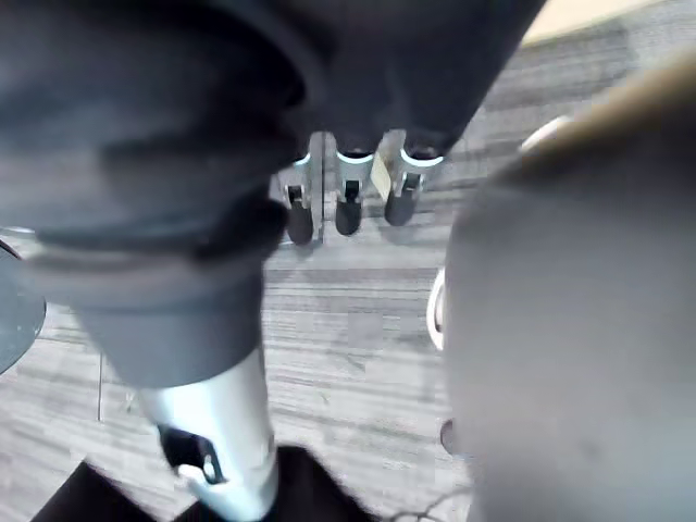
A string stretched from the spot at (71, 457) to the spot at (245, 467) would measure 135.6 centimetres.
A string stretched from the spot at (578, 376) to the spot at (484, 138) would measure 59.0 centimetres.
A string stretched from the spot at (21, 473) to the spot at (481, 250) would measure 170.6 centimetres.
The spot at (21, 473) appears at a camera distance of 113.7 centimetres.
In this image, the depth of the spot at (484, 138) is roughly 56.1 centimetres.
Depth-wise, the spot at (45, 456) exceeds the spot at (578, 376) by 100.9 centimetres.
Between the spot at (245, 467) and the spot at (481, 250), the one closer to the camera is the spot at (245, 467).
